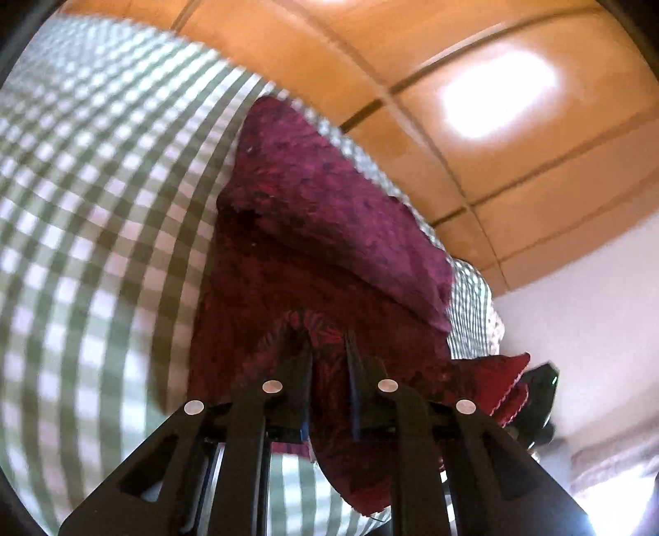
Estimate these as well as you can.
<question>Can you tell how far the dark red cloth at [312, 230] is from the camera, in centimetres?</question>
<answer>21.4 centimetres</answer>
<question>Give a pixel on the orange tiled floor, and its distance along the optical axis in centimetres.</question>
<answer>[514, 144], 42.4 centimetres</answer>
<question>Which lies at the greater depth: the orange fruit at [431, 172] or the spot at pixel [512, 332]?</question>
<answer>Not in this picture</answer>
